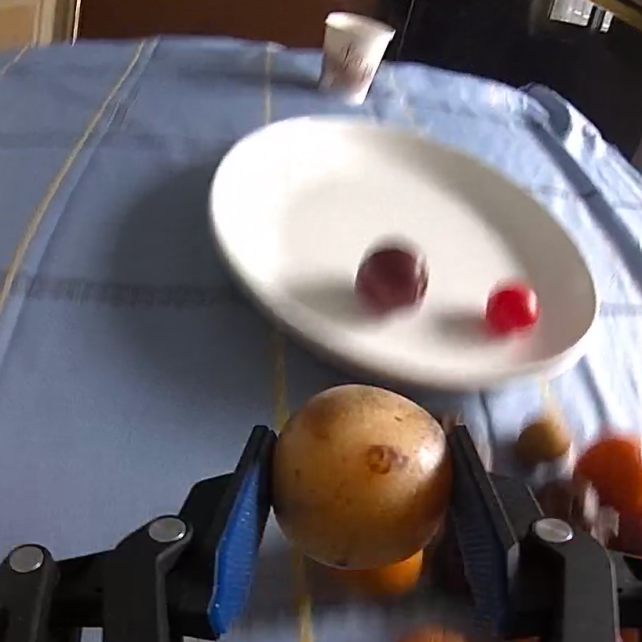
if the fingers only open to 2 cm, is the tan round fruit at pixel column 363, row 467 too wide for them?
yes
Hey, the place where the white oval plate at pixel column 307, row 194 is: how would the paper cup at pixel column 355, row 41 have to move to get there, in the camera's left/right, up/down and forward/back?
left 3.3 cm, then down 19.2 cm, then back 9.8 cm
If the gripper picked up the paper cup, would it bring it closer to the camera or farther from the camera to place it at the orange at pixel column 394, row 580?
closer
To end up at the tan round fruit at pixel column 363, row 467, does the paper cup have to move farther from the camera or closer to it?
closer
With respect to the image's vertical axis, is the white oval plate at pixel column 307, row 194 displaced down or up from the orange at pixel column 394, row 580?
up
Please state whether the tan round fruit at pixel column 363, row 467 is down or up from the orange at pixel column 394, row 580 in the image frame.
up
